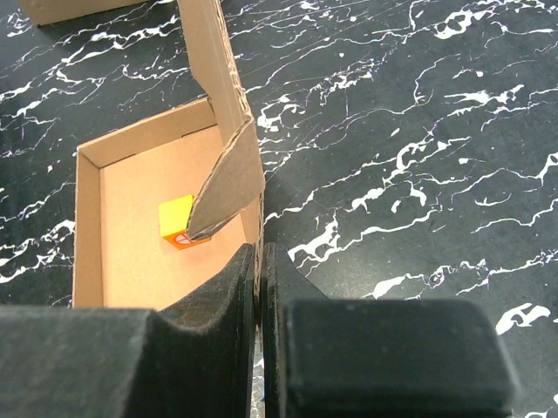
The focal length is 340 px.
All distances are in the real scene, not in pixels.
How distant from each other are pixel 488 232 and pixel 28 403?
0.286m

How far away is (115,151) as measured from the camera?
1.047 ft

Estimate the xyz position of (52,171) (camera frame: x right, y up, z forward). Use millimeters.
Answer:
(-231, 41, 345)

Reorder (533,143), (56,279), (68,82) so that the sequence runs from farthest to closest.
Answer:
1. (68,82)
2. (56,279)
3. (533,143)

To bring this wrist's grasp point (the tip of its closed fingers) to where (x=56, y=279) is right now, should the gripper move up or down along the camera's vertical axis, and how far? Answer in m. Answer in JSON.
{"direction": "down", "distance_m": 0.043}

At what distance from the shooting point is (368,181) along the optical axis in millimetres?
284

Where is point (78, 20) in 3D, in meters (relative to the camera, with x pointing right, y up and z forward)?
(-0.254, 0.242, 0.427)

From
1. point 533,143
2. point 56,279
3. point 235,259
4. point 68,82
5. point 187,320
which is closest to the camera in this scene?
point 187,320

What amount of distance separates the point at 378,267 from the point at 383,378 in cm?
23.8

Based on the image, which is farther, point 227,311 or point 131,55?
point 131,55

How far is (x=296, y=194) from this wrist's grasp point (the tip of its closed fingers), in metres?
0.146

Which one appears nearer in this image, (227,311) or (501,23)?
(227,311)

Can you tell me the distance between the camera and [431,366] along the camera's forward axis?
0.100 feet

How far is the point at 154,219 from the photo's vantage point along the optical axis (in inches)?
11.64

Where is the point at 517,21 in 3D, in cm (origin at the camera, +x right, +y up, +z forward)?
(22.1, 17.8, 31.6)

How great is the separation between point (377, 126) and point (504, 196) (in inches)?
4.51

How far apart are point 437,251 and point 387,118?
123 millimetres

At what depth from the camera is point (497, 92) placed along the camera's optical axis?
0.293 m

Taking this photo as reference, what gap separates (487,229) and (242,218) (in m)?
0.186

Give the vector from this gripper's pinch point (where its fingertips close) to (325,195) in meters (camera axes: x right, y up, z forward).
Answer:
(0.046, 0.031, 0.136)

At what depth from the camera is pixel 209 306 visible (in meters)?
0.080

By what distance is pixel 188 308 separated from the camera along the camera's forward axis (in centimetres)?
7.9

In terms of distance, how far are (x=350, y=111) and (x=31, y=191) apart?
32.2cm

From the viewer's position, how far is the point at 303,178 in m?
0.294

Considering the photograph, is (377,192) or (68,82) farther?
(68,82)

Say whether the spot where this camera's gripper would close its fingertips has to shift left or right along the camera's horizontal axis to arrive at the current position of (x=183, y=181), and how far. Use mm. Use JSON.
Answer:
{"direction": "left", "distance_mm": 78}

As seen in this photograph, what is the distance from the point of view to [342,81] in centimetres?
32.4
